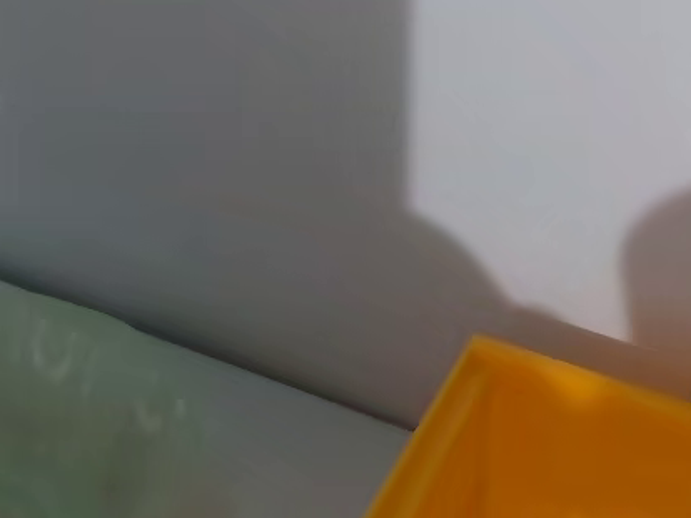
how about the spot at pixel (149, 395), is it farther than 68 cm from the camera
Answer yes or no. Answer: No.
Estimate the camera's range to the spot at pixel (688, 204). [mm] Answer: I'd estimate 340 mm.
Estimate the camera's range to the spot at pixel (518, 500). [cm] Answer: About 37.6 cm from the camera.
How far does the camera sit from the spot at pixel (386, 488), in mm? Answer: Somewhere near 304 mm.
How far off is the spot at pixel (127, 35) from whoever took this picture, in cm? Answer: Somewhere near 42.5 cm.
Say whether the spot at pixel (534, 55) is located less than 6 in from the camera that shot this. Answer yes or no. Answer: No.
